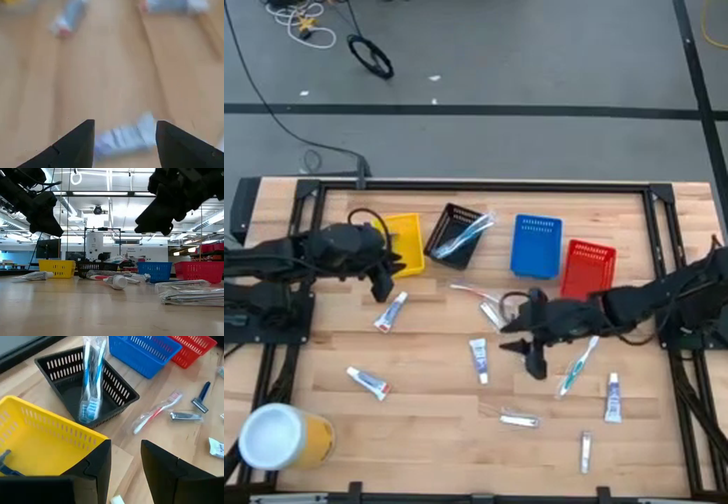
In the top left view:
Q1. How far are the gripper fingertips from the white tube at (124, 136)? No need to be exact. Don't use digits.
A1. four inches

